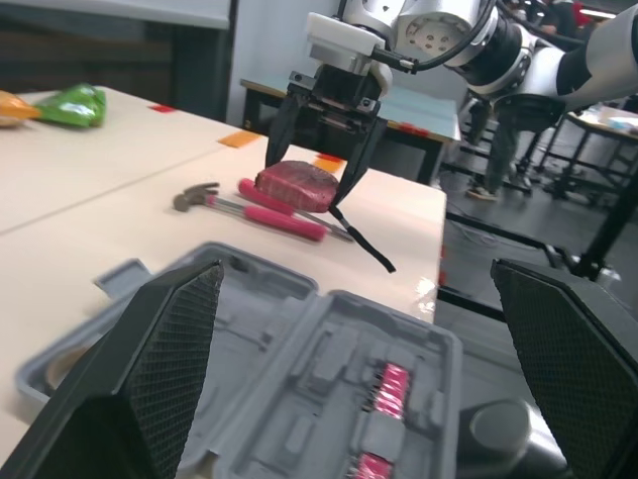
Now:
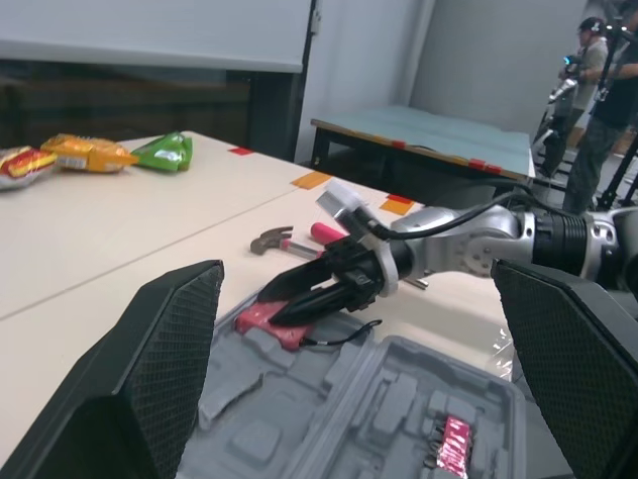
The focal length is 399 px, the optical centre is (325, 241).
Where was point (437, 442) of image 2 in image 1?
[376, 387]
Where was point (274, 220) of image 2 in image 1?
[198, 177]
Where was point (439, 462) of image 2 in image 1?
[377, 405]
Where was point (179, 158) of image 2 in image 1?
[90, 112]
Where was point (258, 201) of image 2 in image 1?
[185, 160]
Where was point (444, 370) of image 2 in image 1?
[382, 319]
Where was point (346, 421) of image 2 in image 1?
[284, 372]
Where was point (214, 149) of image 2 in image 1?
[132, 105]
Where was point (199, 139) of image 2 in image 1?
[114, 95]
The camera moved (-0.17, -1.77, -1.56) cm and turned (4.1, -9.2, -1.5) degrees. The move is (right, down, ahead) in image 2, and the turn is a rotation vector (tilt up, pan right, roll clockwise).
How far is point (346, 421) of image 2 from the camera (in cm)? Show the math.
In image 1: (284, 372)
Lens distortion: small
Corrected for the turn = (284, 372) rotated by (-4.1, 9.2, 1.5) degrees = (344, 404)
Disparity in y = 404 - 421 = -17 px
Pixels from centre = 404 - 241 = 163 px
Depth = (focal length × move down - pixels from centre × move ahead) / disparity = (399 × (-1.77) - 163 × (-1.56)) / (-17) = (-706.23 - (-254.28)) / (-17) = -451.95 / (-17) = 26.6 cm
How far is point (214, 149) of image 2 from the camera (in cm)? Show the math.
In image 1: (132, 105)
Lens distortion: small
Corrected for the turn = (132, 105) rotated by (-4.1, 9.2, 1.5) degrees = (212, 139)
Disparity in y = 139 - 149 = -10 px
Pixels from centre = 139 - 241 = -102 px
Depth = (focal length × move down - pixels from centre × move ahead) / disparity = (399 × (-1.77) - (-102) × (-1.56)) / (-10) = (-706.23 - 159.12) / (-10) = -865.35 / (-10) = 86.5 cm
